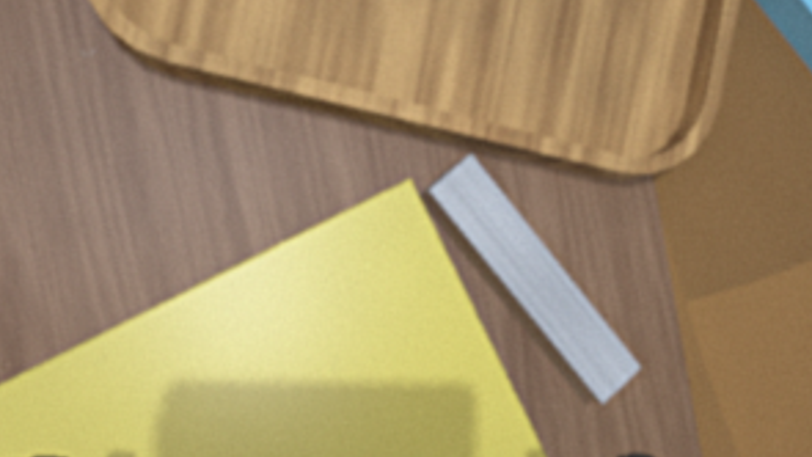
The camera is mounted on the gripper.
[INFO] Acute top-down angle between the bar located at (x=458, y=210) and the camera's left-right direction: 49 deg
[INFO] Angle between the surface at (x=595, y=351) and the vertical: 90 deg
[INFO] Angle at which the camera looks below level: 76 deg
